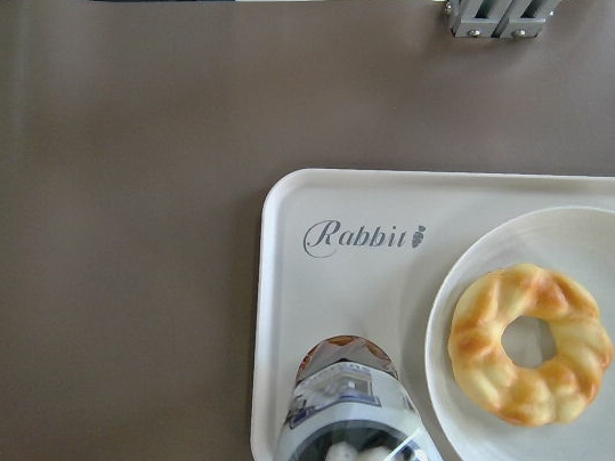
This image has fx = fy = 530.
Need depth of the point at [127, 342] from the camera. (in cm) About 37.9 centimetres from the camera.
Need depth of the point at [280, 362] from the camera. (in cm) About 37.1 centimetres from the camera.
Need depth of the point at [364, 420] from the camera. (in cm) About 17.4 centimetres from the camera.
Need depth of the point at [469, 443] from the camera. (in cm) About 34.6 centimetres from the camera.
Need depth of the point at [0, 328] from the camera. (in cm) About 38.5 centimetres from the camera.
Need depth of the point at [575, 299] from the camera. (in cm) About 33.8 centimetres from the camera.
